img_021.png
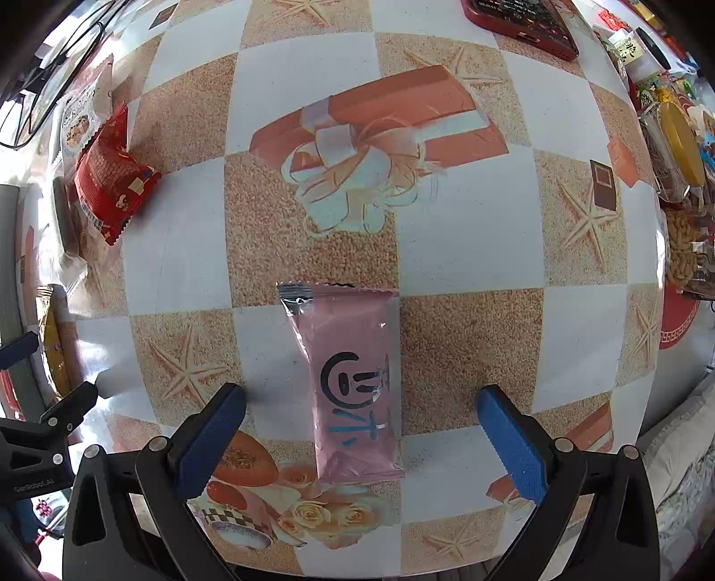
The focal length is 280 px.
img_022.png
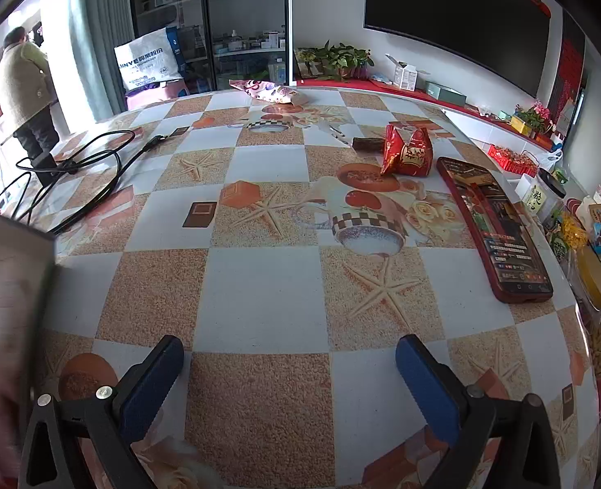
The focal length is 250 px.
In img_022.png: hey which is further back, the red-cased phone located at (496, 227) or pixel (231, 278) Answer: Probably the red-cased phone located at (496, 227).
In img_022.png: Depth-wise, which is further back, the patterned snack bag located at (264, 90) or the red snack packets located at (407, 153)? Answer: The patterned snack bag is the farther one.
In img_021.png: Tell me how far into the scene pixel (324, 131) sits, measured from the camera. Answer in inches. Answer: I'd estimate 4 in.
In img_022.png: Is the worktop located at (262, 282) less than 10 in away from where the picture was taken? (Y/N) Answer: Y
